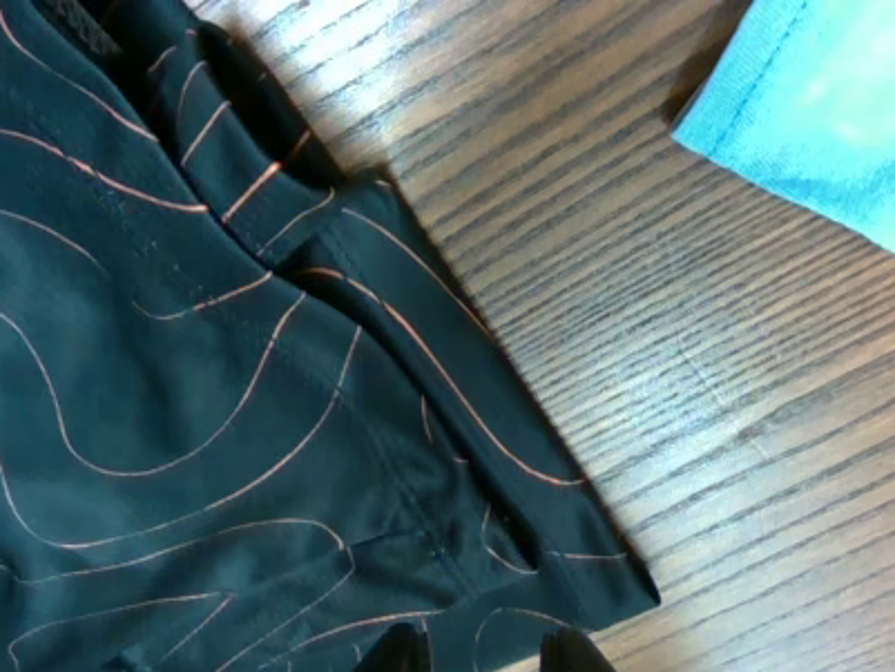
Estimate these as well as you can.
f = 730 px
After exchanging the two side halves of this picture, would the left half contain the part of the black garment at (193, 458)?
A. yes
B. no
B. no
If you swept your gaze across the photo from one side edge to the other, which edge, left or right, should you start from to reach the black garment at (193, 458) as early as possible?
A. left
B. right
A. left
